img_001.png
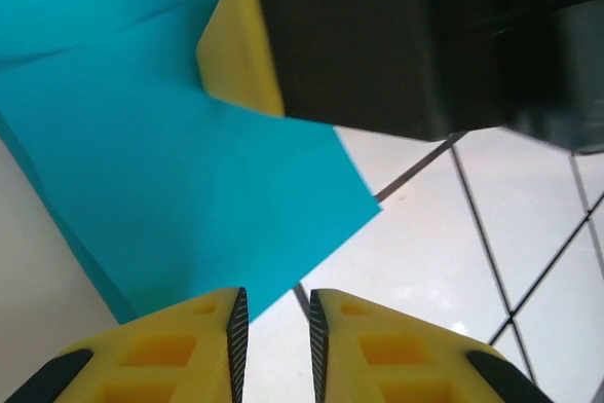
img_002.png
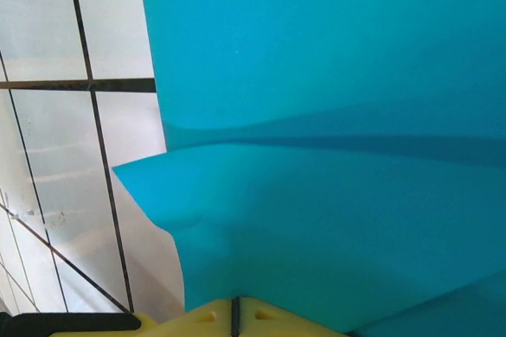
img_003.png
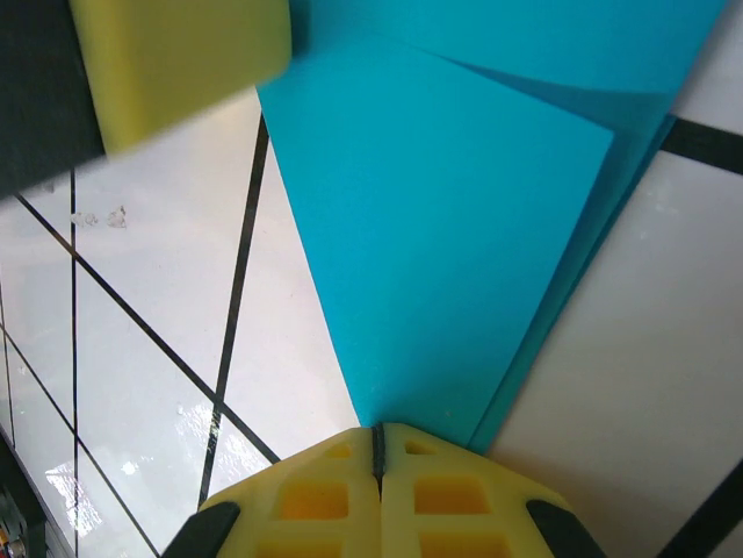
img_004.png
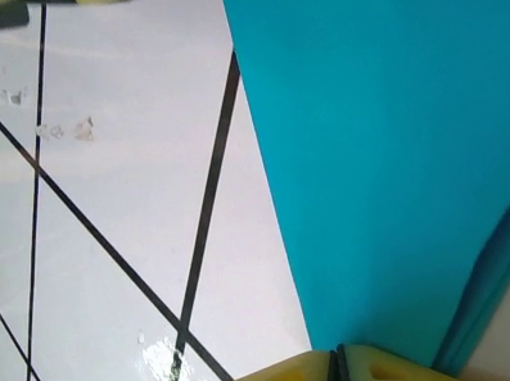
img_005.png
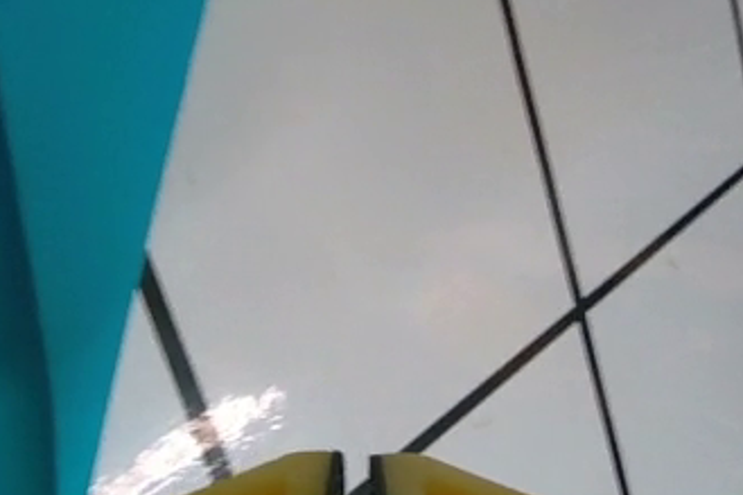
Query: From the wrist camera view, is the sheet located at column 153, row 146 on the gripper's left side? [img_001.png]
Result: yes
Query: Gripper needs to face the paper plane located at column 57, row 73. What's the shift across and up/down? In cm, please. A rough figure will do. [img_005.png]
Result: 4 centimeters to the left, then 3 centimeters up
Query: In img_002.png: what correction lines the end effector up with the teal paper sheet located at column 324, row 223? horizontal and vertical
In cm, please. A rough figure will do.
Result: 2 centimeters to the right, then 4 centimeters up
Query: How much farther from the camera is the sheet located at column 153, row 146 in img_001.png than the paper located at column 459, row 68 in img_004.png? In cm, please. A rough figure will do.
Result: 4 centimeters
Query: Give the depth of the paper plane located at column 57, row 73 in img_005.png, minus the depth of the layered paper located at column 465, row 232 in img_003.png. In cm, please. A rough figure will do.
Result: 6 centimeters
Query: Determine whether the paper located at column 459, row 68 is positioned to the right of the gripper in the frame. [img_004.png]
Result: yes
